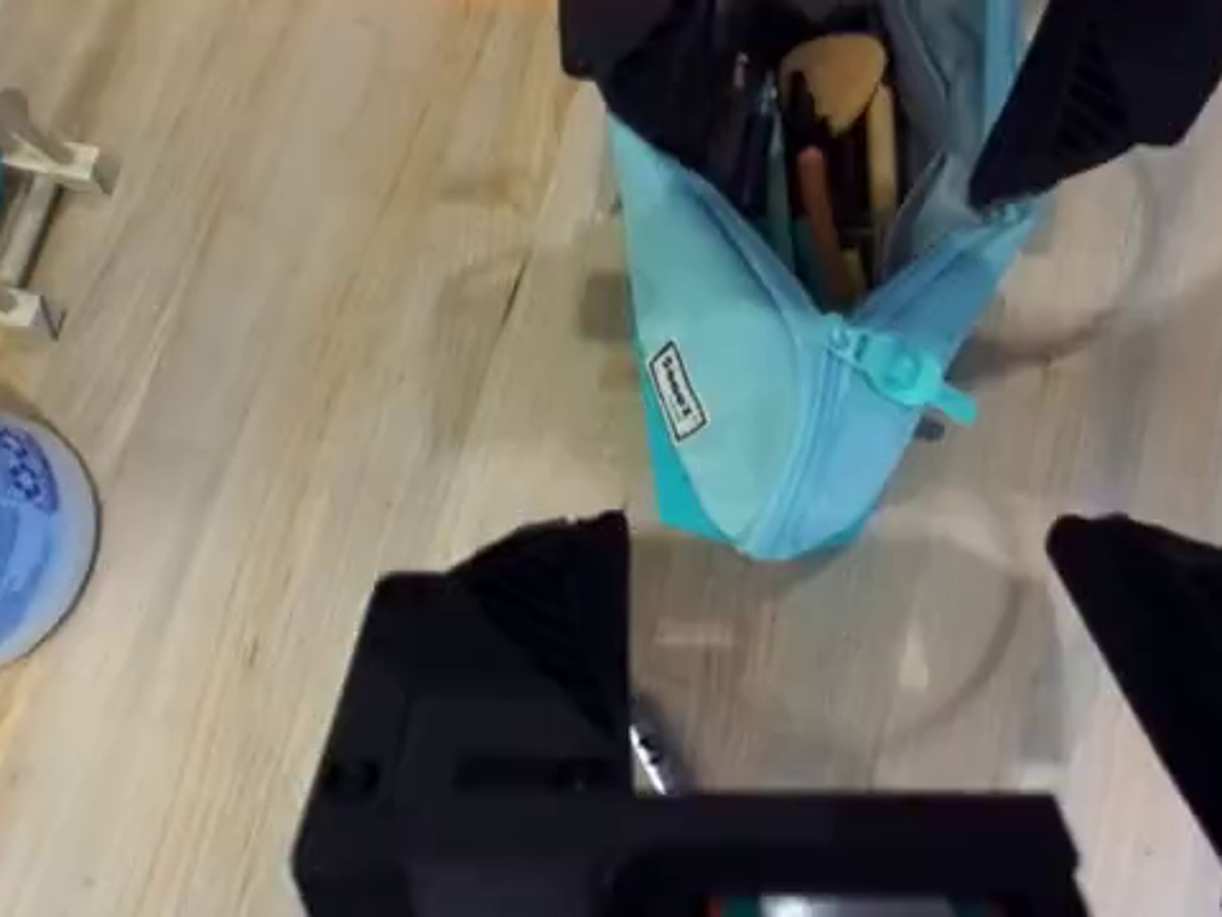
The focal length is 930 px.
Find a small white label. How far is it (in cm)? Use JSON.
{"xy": [670, 378], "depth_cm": 31.8}
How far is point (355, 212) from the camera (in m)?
0.393
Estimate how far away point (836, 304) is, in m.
0.326
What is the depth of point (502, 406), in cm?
37.1
